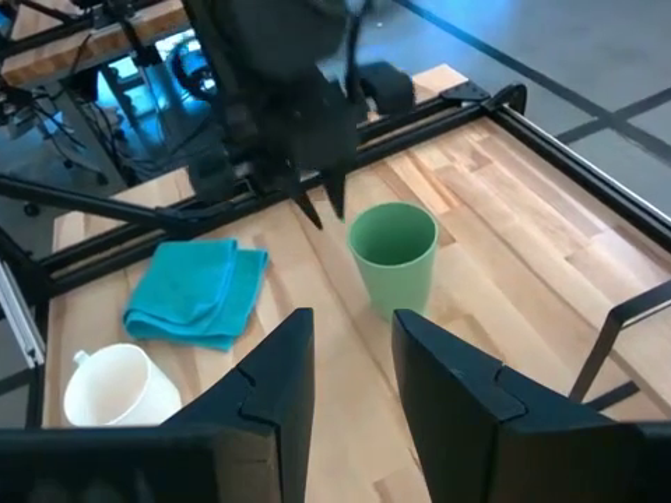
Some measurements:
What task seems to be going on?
A robot seems to be handling items on a tabletop, perhaps about to pick one up.
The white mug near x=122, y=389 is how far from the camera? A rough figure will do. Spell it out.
Forty-five centimetres
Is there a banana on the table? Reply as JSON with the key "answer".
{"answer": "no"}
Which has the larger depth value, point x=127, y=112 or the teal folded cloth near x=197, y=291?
Point x=127, y=112
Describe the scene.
A wooden table with a black frame around it holds a green cup, a white mug and a folded teal cloth. Dark gripper fingers are in the foreground, and another dark robot arm reaches over the table from above. A grey floor with dark lines and some equipment can be seen in the background.
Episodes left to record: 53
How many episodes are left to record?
There are 53 episodes left to record.
